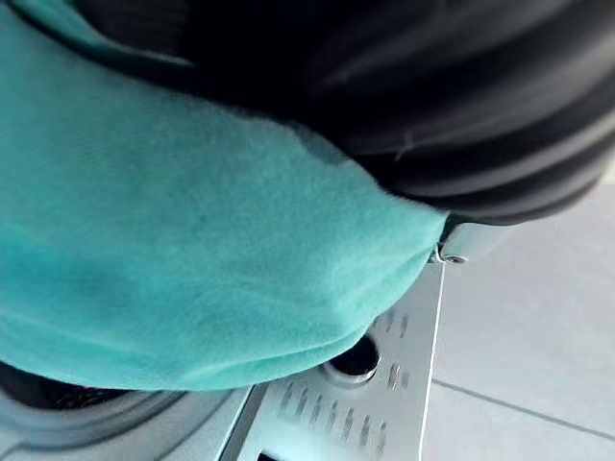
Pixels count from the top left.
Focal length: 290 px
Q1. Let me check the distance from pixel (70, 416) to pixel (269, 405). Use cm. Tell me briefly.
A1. Roughly 17.0 cm.

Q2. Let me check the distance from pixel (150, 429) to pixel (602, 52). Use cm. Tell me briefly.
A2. Roughly 29.8 cm.

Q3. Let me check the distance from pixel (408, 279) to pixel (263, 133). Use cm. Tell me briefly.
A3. Roughly 6.6 cm.

